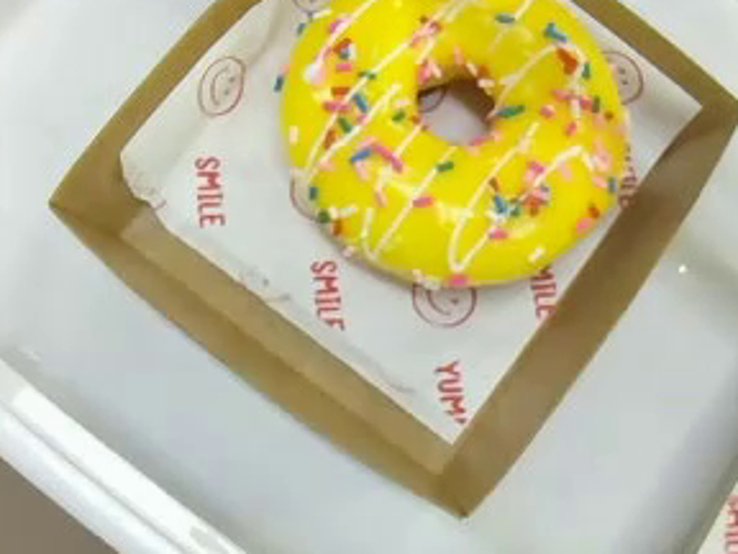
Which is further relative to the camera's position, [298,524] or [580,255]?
[580,255]

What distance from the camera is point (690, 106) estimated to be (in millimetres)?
258

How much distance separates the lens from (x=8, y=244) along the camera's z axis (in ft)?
0.794

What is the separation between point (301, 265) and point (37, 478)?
9.0 centimetres

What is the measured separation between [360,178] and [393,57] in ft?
0.112

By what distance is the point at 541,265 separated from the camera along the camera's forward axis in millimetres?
239

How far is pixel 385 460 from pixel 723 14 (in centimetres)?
18.7

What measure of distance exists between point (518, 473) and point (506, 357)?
0.104ft

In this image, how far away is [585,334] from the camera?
0.233 metres

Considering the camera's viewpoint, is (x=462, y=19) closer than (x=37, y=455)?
No

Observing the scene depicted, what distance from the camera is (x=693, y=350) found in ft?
0.849

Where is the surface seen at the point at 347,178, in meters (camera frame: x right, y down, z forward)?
(-0.005, -0.025, 0.230)

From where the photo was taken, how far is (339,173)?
0.758ft

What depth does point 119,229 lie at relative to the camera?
238 millimetres

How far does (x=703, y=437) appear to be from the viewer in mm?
252

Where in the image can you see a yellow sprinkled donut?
[454,119]

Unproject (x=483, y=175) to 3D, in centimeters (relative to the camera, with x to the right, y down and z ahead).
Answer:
(2.8, -2.5, 23.0)
